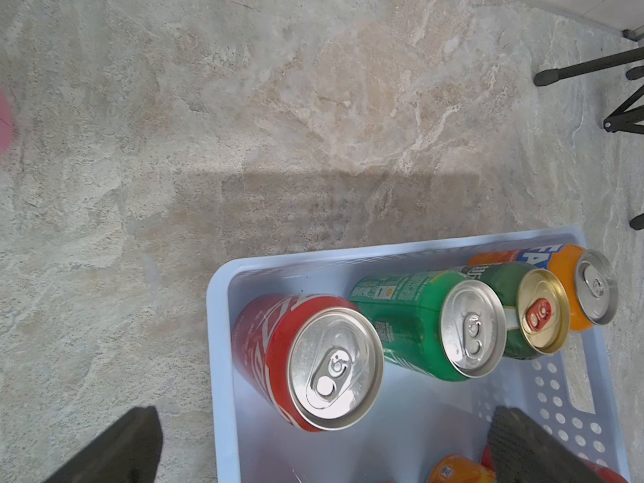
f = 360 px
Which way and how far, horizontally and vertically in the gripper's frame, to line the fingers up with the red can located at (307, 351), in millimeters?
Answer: Left by 9 millimeters; down by 42 millimeters.
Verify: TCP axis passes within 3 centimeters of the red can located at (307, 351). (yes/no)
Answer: No.
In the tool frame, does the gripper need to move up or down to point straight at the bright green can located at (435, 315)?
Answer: Down.
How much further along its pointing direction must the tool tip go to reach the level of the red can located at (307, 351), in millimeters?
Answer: 63 millimeters.
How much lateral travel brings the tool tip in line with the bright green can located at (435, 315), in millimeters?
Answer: Right by 63 millimeters.
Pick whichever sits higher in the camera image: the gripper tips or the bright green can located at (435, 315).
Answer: The bright green can located at (435, 315).
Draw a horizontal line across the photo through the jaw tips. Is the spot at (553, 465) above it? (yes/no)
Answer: No.
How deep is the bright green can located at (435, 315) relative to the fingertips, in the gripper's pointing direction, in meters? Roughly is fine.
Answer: 0.10 meters.
